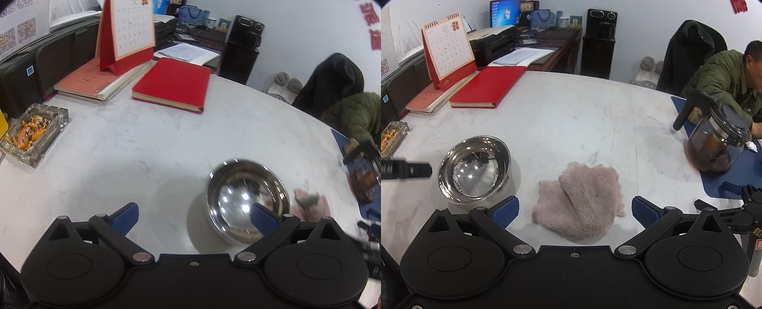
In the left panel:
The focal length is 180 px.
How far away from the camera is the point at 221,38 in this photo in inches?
43.82

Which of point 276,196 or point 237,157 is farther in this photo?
point 237,157

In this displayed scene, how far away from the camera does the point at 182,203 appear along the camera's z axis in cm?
26.9

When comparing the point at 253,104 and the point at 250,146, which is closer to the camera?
the point at 250,146

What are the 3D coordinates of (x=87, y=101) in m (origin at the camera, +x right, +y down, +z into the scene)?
(-0.267, -0.156, 0.364)

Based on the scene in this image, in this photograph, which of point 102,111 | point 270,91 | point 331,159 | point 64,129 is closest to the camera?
point 64,129

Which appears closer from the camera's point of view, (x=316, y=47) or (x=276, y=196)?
(x=276, y=196)

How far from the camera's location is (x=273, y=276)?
1.88 inches

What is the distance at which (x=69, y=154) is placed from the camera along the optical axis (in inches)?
10.72

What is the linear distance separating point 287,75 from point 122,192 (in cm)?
217.4

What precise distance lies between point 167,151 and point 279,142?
28.4cm

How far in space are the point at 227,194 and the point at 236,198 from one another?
15 millimetres

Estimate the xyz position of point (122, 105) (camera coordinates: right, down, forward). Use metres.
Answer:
(-0.171, -0.138, 0.377)

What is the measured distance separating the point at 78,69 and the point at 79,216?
438mm

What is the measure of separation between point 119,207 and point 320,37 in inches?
92.65

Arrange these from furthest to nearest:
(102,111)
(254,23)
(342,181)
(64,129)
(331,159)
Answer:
1. (254,23)
2. (331,159)
3. (342,181)
4. (102,111)
5. (64,129)

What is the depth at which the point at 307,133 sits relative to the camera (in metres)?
0.487

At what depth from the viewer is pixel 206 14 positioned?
4.388ft

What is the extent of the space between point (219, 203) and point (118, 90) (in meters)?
0.370

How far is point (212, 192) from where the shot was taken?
8.73 inches

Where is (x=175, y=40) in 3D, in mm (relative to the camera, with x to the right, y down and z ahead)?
(-109, -675, 797)

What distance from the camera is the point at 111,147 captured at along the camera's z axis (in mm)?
302

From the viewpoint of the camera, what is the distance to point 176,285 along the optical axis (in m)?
0.047
